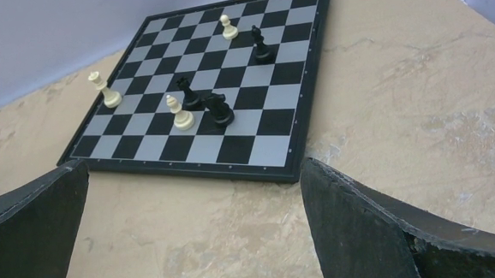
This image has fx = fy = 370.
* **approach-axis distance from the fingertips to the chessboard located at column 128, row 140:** 217 mm
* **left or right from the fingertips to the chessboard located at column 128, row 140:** Left
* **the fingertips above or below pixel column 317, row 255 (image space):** Above
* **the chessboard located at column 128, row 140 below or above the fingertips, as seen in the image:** Above
